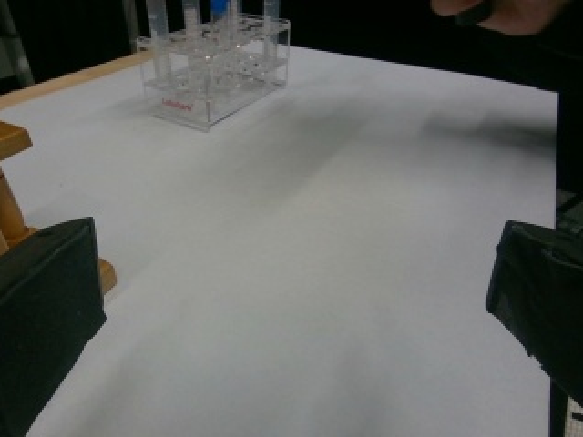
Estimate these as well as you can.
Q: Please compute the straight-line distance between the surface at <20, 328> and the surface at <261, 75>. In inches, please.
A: Approximately 17.0 inches.
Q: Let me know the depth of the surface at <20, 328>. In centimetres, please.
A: I'd estimate 5.7 centimetres.
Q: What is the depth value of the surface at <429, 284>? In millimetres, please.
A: That's 231 millimetres.
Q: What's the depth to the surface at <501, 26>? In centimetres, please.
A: Estimated at 32.2 centimetres.
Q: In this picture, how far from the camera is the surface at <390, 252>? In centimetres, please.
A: 25.1 centimetres, roughly.
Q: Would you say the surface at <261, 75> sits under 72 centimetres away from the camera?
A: yes
